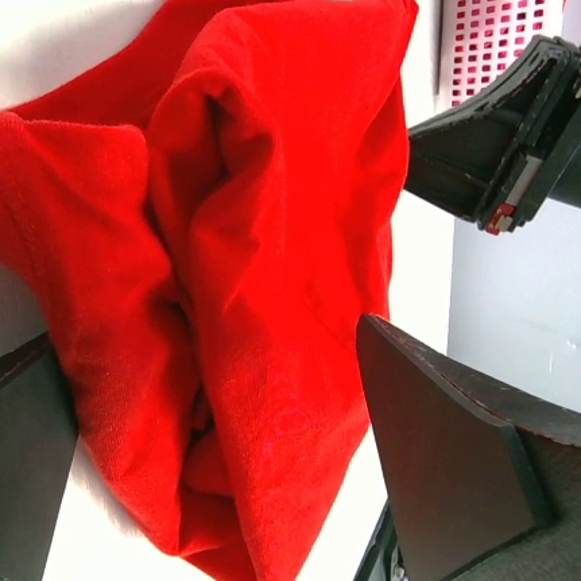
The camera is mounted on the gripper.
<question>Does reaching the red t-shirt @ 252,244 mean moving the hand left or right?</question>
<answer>The answer is right.</answer>
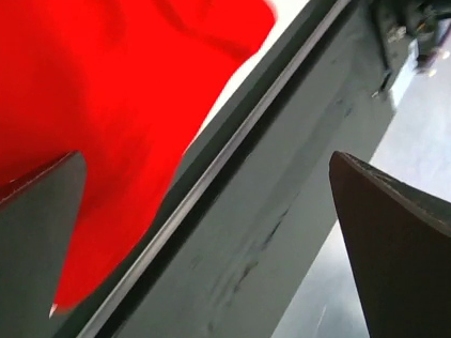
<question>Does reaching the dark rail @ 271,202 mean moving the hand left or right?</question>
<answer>The answer is right.</answer>
